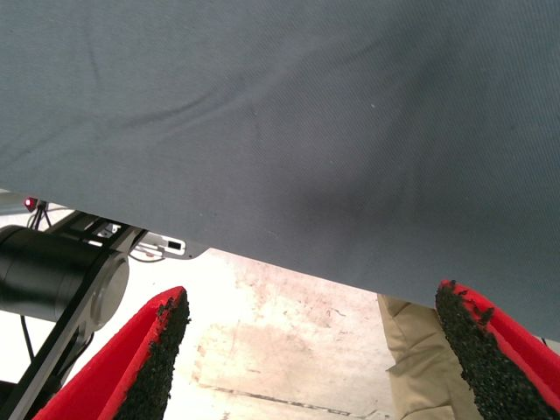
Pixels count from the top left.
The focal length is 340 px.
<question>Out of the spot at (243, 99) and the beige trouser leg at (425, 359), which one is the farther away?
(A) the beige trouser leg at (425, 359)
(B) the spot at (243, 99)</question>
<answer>A</answer>
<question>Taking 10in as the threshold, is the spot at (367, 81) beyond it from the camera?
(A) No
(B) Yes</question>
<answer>A</answer>
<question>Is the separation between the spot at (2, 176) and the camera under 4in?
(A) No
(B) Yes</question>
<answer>A</answer>
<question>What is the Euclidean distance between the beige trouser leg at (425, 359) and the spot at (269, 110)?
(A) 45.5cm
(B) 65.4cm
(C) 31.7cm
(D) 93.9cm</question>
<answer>D</answer>
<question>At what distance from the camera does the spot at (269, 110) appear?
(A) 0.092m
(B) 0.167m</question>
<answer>B</answer>
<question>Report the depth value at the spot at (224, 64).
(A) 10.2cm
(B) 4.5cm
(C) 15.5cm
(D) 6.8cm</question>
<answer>C</answer>
